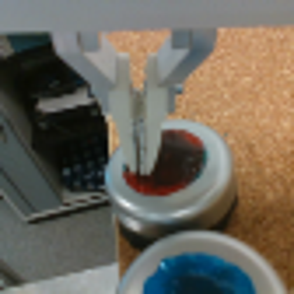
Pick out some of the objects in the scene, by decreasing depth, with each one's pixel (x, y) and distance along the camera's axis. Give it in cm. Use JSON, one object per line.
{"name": "black keyboard", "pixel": [85, 162], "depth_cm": 180.5}
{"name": "silver metal jar", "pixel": [208, 197], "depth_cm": 16.7}
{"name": "white bowl", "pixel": [264, 278], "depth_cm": 14.1}
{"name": "blue plastic bag", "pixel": [190, 271], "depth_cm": 13.8}

